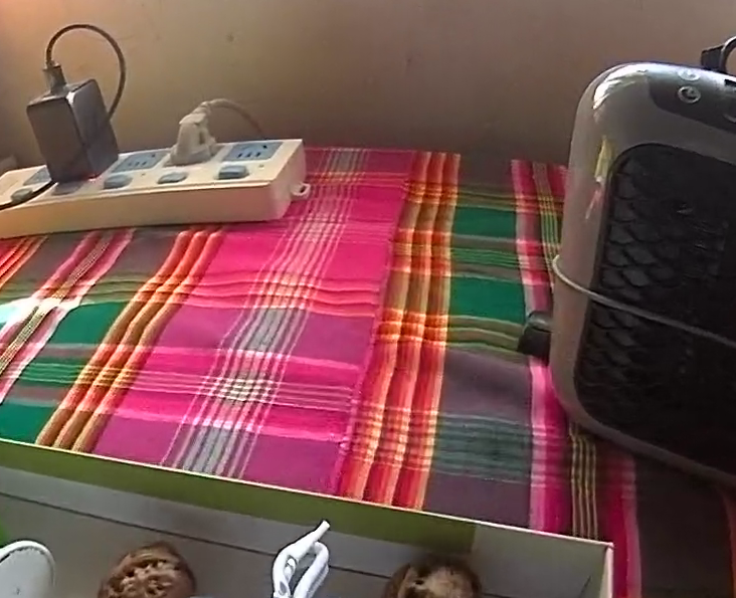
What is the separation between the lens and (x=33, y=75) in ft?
1.713

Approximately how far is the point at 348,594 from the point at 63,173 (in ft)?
1.164

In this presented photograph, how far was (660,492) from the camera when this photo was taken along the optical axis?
0.654ft

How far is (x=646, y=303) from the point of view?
7.04 inches

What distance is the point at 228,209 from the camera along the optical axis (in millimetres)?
366

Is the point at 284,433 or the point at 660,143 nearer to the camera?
the point at 660,143

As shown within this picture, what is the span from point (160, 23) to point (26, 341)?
0.328 metres

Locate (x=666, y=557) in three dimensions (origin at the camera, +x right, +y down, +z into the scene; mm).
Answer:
(103, 78, 178)

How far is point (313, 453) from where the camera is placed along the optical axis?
21.8 cm

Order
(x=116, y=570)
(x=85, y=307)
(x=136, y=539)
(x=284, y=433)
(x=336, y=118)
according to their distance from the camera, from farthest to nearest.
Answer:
(x=336, y=118)
(x=85, y=307)
(x=284, y=433)
(x=136, y=539)
(x=116, y=570)

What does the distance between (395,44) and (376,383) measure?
0.314 meters

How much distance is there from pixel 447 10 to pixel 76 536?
1.390ft

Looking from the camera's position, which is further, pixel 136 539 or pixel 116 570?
pixel 136 539

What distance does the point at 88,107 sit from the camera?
0.383 meters

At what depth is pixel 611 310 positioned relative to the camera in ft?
0.611

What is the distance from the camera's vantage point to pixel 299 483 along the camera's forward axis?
0.206 meters

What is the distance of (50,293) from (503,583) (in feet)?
0.954

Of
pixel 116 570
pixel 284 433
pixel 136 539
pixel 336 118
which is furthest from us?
pixel 336 118

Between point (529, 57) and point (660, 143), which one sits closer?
point (660, 143)

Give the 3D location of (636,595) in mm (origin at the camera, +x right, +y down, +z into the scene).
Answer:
(89, 86, 167)

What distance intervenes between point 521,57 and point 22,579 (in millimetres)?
450

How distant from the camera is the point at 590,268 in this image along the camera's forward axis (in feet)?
0.607

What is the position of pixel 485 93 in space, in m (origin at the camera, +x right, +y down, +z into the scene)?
(0.093, -0.162, 0.459)
